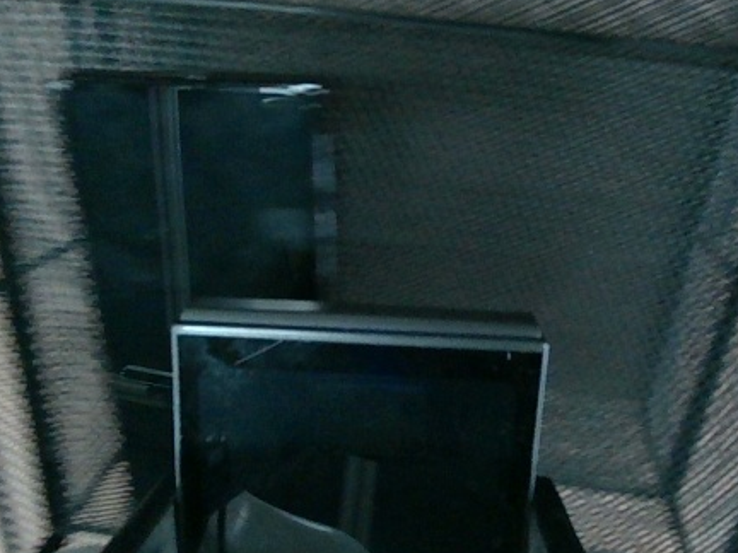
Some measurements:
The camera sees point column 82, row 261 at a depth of 22 centimeters.
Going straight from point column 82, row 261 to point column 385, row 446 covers 14 centimeters.
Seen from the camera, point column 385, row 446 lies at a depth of 14 centimeters.
